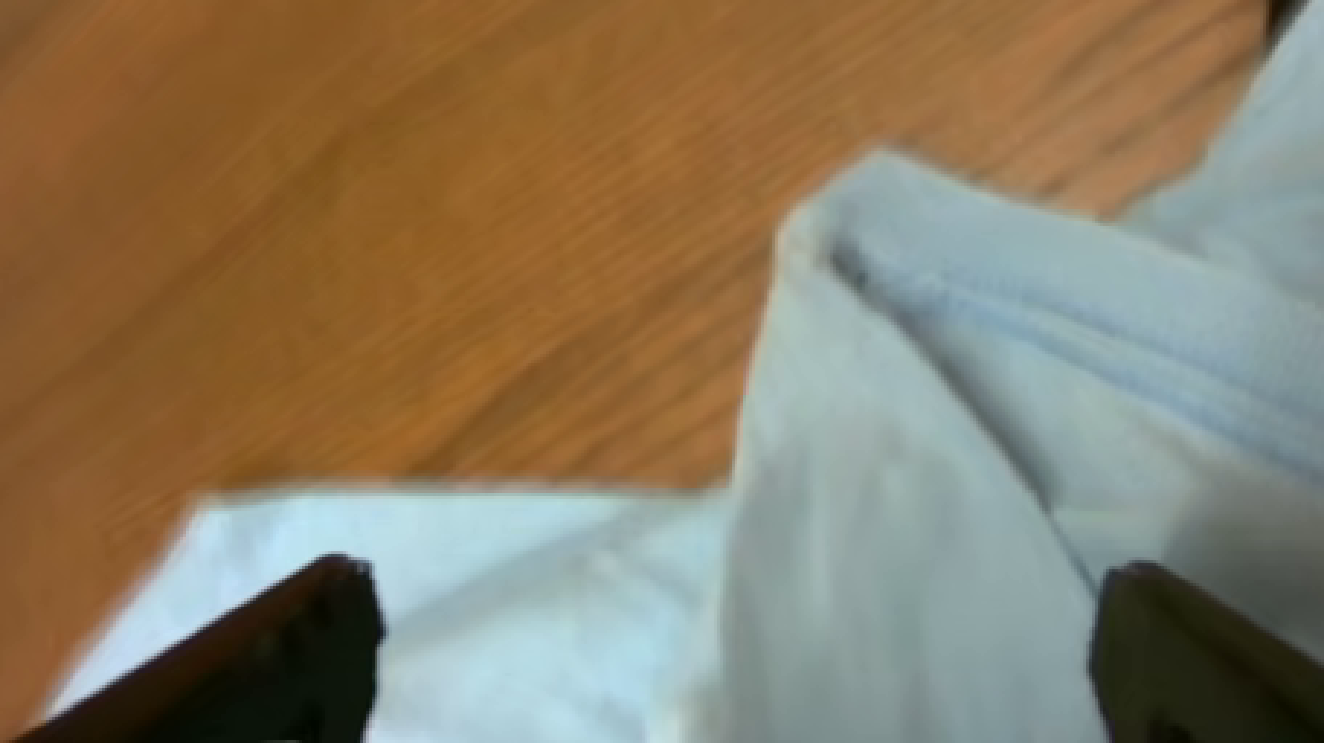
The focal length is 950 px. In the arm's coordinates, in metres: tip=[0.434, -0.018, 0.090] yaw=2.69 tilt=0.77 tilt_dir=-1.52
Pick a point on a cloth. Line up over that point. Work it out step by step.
Cloth: pixel (1302, 387)
Spot straight below the gripper: (945, 551)
Error right in the image ≈ 0.061 m
Error up in the image ≈ 0.027 m
Image right, in the arm's axes = (cos(yaw), sin(yaw)) = (cos(2.69), sin(2.69)) = (-0.900, 0.436)
Image up, in the arm's axes = (-sin(yaw), cos(yaw)) = (-0.436, -0.900)
Move = error right · image right + error up · image up = 0.061 · (-0.900, 0.436) + 0.027 · (-0.436, -0.900) = (-0.067, 0.002) m
New position = tip + move = (0.434, -0.018) + (-0.067, 0.002) = (0.367, -0.016) m
Length of the move = √((-0.067)² + 0.002²) = 0.067 m
Lined up already (within 0.02 m)? 0.067 ≥ 0.02, so no
